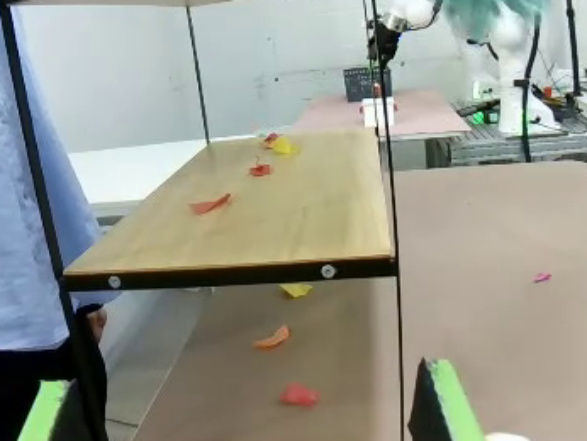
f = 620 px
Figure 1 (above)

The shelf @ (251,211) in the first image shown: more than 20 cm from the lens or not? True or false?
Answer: True.
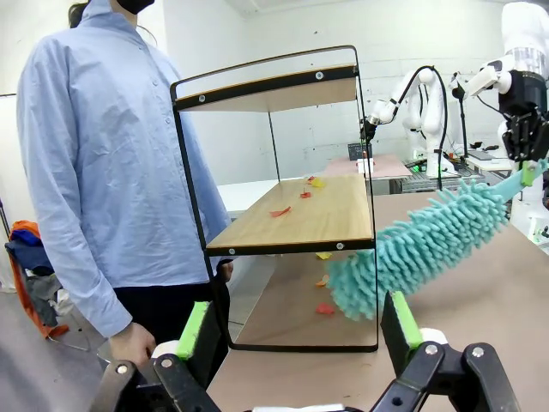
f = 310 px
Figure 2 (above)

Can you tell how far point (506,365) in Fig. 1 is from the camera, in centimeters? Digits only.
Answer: 50
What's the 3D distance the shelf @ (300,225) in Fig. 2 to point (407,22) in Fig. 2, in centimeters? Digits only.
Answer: 358
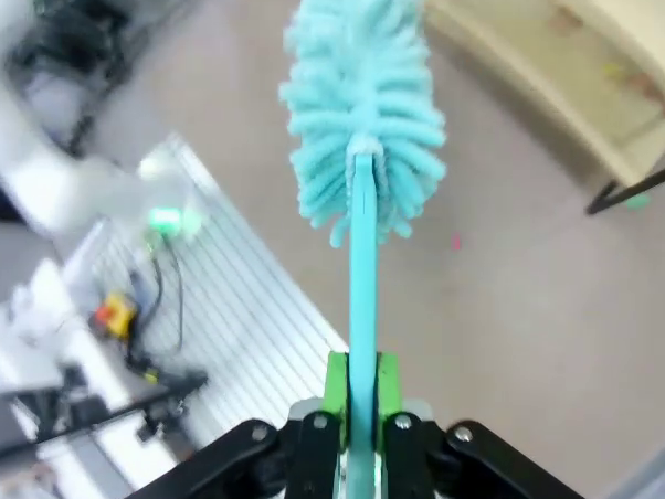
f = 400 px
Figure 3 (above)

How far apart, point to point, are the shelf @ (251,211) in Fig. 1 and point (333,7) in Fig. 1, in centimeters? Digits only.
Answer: 318
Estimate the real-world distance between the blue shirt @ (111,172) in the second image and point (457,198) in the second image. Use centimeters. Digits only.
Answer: 54
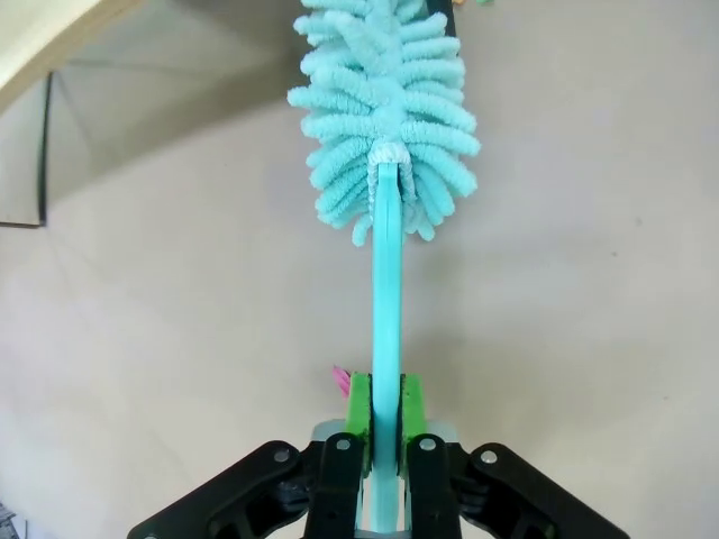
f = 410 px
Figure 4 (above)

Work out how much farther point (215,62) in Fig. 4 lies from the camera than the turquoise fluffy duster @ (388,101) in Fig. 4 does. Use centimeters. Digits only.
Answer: 14
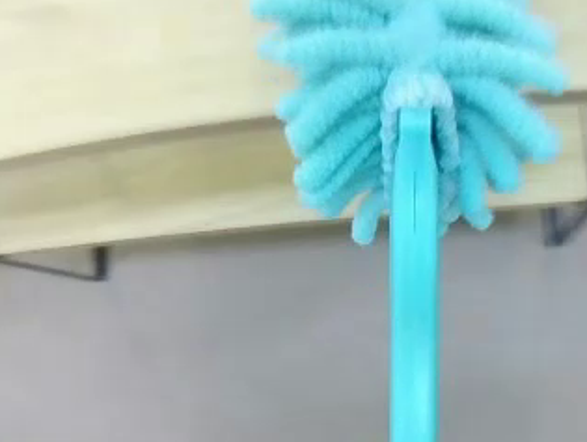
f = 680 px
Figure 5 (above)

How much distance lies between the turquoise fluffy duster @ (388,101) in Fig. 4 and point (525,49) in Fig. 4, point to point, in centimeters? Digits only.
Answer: 15
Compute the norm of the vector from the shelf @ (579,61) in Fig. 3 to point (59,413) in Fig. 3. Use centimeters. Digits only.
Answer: 125
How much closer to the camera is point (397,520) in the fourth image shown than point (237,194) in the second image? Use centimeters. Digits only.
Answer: 137
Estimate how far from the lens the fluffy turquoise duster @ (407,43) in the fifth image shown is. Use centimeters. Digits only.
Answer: 14
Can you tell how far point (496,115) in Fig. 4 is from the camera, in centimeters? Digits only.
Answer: 22
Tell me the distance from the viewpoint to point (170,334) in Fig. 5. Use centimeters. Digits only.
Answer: 58
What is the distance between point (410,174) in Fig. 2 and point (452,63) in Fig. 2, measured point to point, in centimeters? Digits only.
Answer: 217
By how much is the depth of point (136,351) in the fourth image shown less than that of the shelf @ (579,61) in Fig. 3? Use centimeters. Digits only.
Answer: 5
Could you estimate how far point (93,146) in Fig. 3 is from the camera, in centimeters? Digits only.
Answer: 196
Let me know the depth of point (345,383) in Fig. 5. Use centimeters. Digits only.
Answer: 54
